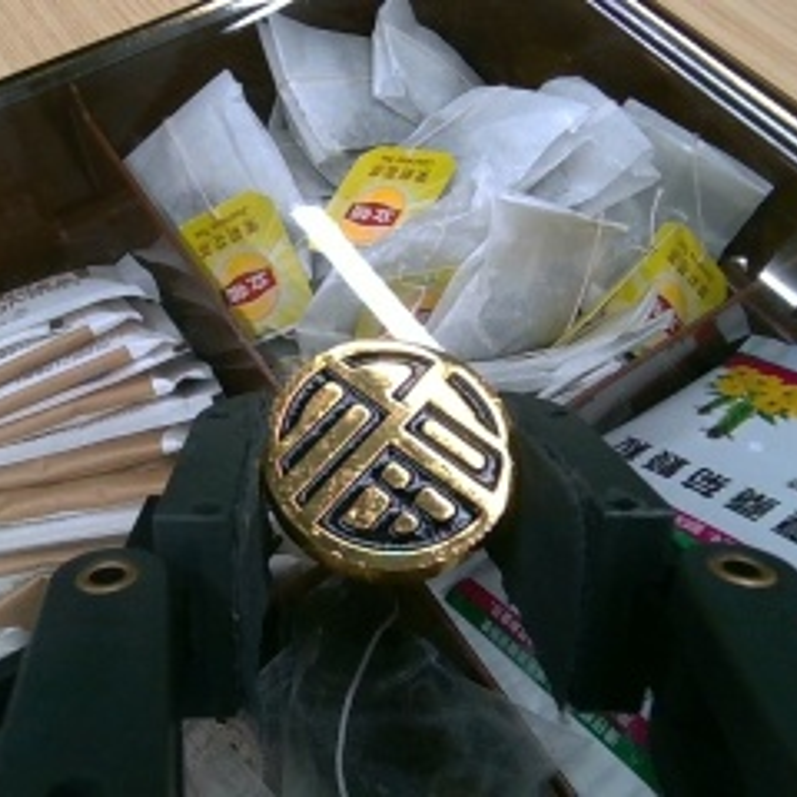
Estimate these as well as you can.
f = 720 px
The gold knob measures 3.1 cm across.
